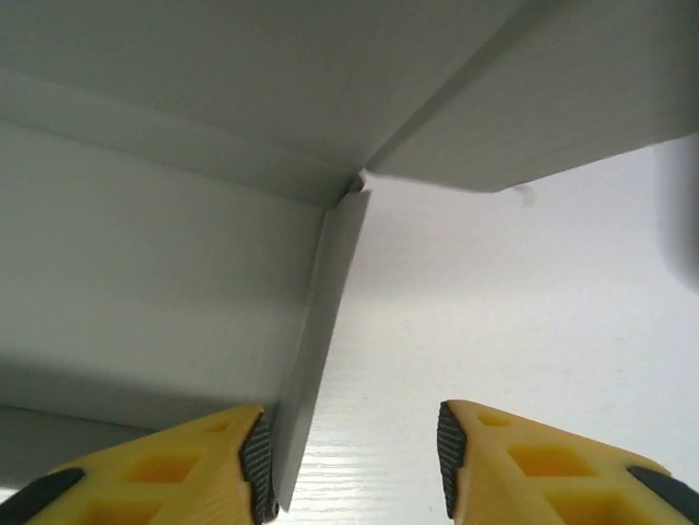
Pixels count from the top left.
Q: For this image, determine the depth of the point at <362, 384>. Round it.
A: 17 centimetres.
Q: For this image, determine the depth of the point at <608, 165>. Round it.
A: 20 centimetres.
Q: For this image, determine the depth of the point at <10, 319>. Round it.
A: 15 centimetres.
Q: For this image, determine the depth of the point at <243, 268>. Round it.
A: 17 centimetres.
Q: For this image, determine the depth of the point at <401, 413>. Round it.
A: 18 centimetres.
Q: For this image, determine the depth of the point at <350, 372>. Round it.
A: 17 centimetres.
